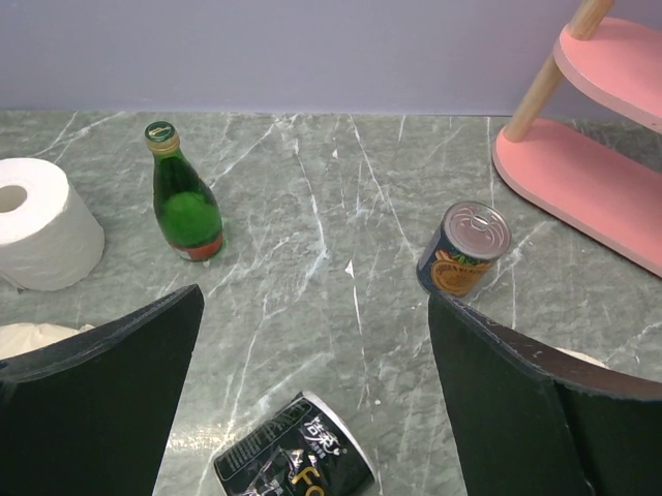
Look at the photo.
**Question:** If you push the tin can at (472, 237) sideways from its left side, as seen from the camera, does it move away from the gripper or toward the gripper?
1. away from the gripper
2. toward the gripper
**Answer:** 1

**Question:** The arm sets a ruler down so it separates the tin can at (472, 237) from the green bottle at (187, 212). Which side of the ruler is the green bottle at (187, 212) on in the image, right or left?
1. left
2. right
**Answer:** 1

